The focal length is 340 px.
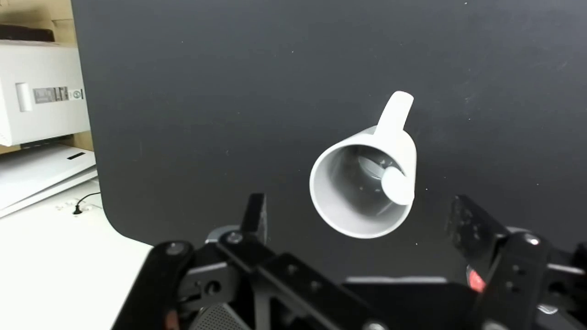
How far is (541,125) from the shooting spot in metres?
0.318

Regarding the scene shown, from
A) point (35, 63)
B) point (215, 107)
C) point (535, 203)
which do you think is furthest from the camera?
point (35, 63)

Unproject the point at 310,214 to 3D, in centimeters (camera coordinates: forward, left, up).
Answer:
(45.0, -2.1, -6.4)

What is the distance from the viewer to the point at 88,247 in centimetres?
129.4

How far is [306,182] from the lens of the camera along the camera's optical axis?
0.439 m

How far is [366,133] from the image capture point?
0.300 metres

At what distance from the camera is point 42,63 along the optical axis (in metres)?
1.225

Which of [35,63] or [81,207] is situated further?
[81,207]

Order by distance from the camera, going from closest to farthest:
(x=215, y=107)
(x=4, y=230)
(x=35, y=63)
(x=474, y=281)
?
1. (x=474, y=281)
2. (x=215, y=107)
3. (x=35, y=63)
4. (x=4, y=230)

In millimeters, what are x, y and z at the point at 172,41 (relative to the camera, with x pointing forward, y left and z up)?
(465, 170, 174)

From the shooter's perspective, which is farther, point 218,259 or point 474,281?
point 474,281

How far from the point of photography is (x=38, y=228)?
136.8 cm

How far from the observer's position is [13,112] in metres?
1.178

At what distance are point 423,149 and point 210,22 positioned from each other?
1.008 ft

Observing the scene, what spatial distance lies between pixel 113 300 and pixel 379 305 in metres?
1.230

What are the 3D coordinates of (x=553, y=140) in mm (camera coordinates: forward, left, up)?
(318, -243, 24)

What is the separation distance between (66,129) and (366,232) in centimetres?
147.4

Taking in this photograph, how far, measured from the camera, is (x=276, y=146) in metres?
0.443

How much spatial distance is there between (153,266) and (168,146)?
45.3cm

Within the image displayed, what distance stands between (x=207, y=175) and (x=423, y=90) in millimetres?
320

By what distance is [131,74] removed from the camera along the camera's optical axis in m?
0.512

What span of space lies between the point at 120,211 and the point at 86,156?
4.542 feet

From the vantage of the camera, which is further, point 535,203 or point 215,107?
point 215,107
